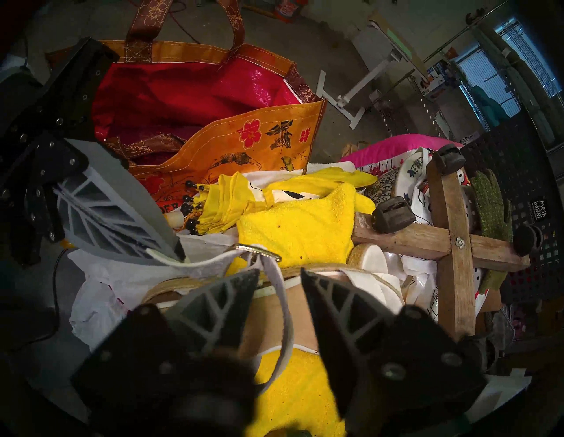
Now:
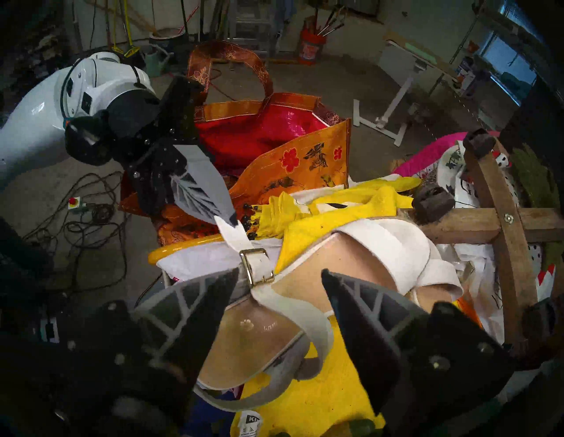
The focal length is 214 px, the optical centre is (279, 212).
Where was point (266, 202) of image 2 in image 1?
[214, 180]
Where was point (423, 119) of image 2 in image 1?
[382, 109]
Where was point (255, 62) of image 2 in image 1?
[229, 2]
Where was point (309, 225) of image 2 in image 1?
[265, 222]
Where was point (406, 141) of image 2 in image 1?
[361, 126]
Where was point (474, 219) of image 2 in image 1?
[427, 237]
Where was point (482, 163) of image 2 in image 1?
[445, 181]
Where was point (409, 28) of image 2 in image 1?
[394, 16]
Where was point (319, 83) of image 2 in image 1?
[290, 44]
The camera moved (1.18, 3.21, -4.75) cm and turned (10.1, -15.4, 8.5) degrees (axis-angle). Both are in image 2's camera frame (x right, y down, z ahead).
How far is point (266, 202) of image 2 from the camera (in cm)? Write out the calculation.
In image 1: (214, 180)
Lens distortion: small
With the camera's turn undone = (214, 180) rotated by (-10.1, 15.4, -8.5) degrees = (273, 224)
Shift in y = 224 - 202 = 22 px
Pixels from centre = 224 - 212 = 12 px
Depth = (focal length · move down - pixels from centre · move ahead) / shift = (214 · 3.21 - 12 · (-4.75)) / 22 = (686.94 - (-57)) / 22 = 743.94 / 22 = 33.8 cm
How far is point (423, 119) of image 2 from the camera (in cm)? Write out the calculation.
In image 1: (382, 109)
Lens distortion: too large to triangulate
Estimated depth ≈ 213.3 cm
